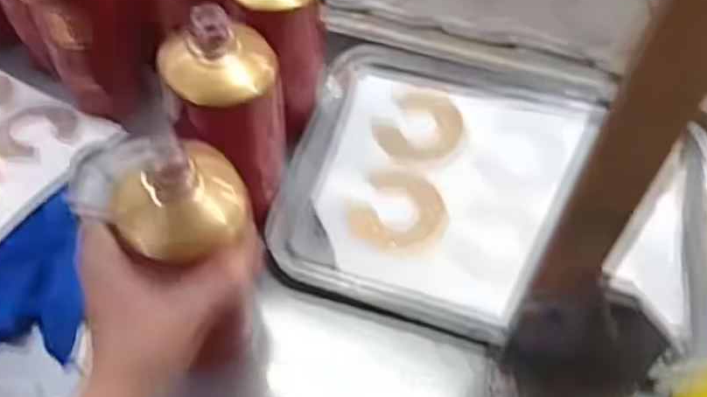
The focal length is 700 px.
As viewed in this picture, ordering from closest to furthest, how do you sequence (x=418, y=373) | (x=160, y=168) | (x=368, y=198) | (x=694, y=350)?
(x=160, y=168) → (x=694, y=350) → (x=368, y=198) → (x=418, y=373)

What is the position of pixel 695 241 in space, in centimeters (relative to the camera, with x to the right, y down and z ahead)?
(27.8, 3.5, 59.3)

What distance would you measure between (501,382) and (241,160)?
0.823ft

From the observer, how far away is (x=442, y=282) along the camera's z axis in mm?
557

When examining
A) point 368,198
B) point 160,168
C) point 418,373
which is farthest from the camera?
point 418,373

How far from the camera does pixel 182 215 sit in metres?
0.396

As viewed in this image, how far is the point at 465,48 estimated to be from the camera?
70.5 centimetres

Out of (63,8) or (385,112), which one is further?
(385,112)

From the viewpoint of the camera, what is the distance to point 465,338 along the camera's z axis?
0.539 meters

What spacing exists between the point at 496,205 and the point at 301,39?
8.62 inches

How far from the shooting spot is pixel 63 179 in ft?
1.995

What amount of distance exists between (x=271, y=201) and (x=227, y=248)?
17.9 centimetres

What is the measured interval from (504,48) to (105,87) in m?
0.388

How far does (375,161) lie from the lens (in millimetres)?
635

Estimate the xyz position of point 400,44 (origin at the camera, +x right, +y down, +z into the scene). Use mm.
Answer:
(46, -156, 705)

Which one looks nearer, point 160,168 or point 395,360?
point 160,168

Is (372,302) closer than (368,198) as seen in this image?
Yes

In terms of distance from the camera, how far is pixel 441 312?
54.5 centimetres

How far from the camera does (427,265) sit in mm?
570

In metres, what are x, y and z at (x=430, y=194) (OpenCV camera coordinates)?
(0.067, -0.004, 0.622)

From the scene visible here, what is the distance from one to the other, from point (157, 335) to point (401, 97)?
36.5cm

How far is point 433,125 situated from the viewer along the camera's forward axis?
2.176 feet

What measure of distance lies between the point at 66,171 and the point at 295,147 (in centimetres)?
20.9
